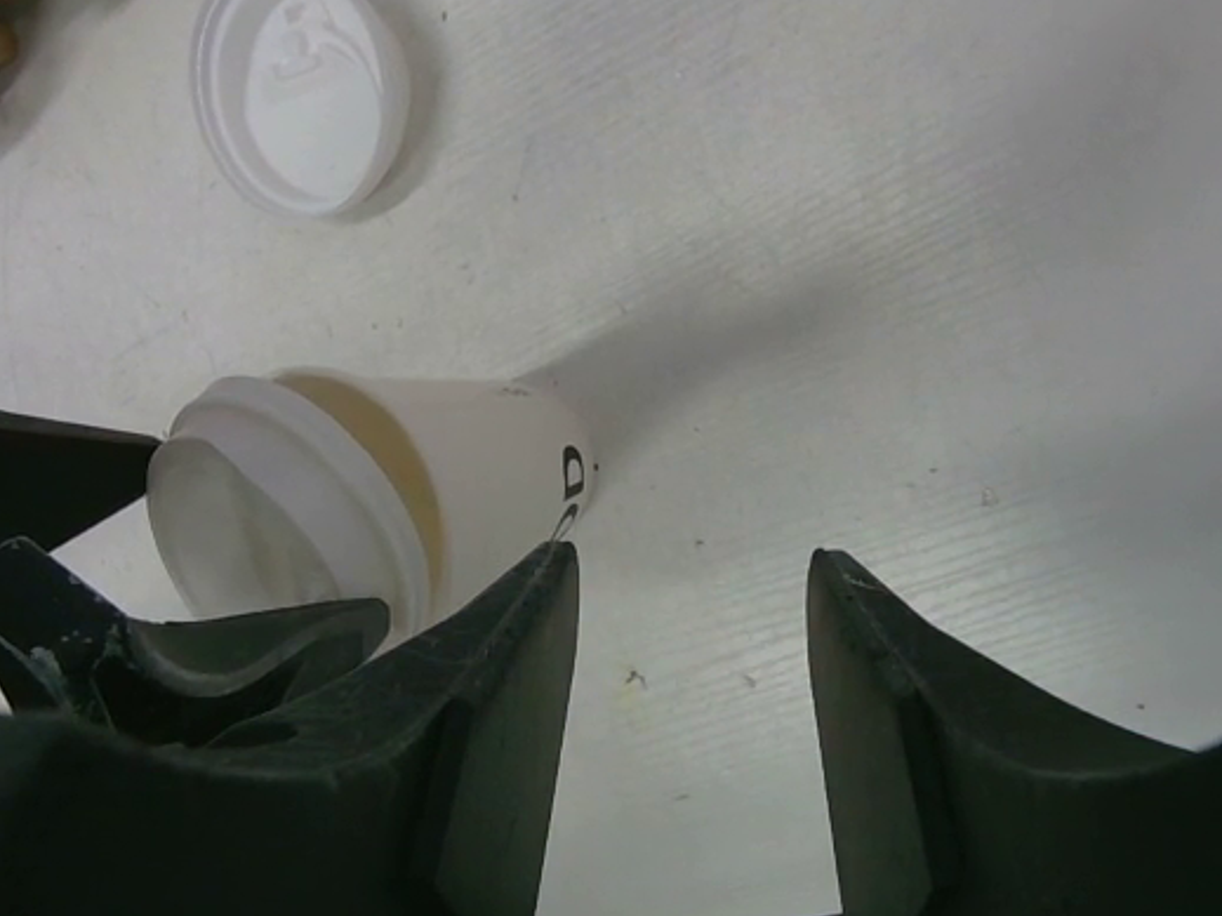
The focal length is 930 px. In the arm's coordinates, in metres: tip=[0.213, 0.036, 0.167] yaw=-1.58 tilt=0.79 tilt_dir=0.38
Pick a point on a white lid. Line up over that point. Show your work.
White lid: at (300, 69)
Spot straight below the gripper: (877, 433)
Error right in the picture ~ -0.220 m
Error up in the picture ~ 0.130 m
Picture right, in the arm's axes = (cos(yaw), sin(yaw)) = (cos(-1.58), sin(-1.58)) = (-0.009, -1.000)
Picture up, in the arm's axes = (-sin(yaw), cos(yaw)) = (1.000, -0.009)
Move = error right * picture right + error up * picture up = -0.220 * (-0.009, -1.000) + 0.130 * (1.000, -0.009) = (0.132, 0.219) m
New position = tip + move = (0.213, 0.036) + (0.132, 0.219) = (0.345, 0.255) m
Length of the move = sqrt(0.132**2 + 0.219**2) = 0.256 m
Lined up already (within 0.02 m)? 0.256 >= 0.02, so no
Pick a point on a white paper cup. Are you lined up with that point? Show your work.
White paper cup: at (304, 486)
Spot straight below the gripper: (877, 433)
Error right in the picture ~ -0.114 m
Error up in the picture ~ -0.002 m
Picture right, in the arm's axes = (cos(yaw), sin(yaw)) = (cos(-1.58), sin(-1.58)) = (-0.009, -1.000)
Picture up, in the arm's axes = (-sin(yaw), cos(yaw)) = (1.000, -0.009)
Move = error right * picture right + error up * picture up = -0.114 * (-0.009, -1.000) + (-0.002) * (1.000, -0.009) = (-0.001, 0.114) m
New position = tip + move = (0.213, 0.036) + (-0.001, 0.114) = (0.212, 0.150) m
Length of the move = sqrt((-0.001)**2 + 0.114**2) = 0.114 m
Lined up (within 0.02 m)? 0.114 >= 0.02, so no
